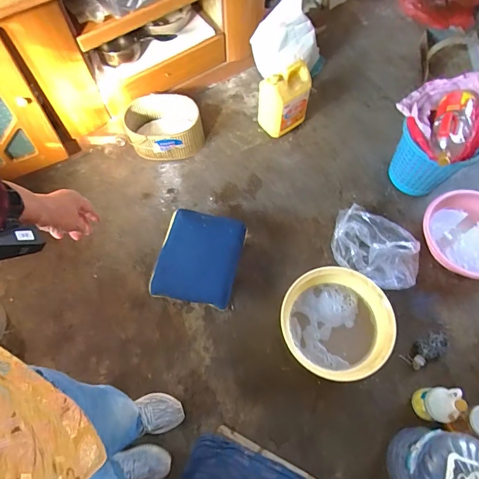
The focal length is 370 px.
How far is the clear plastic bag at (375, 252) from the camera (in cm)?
127.0
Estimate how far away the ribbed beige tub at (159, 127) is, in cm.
147.6
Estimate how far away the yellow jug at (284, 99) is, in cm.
144.0
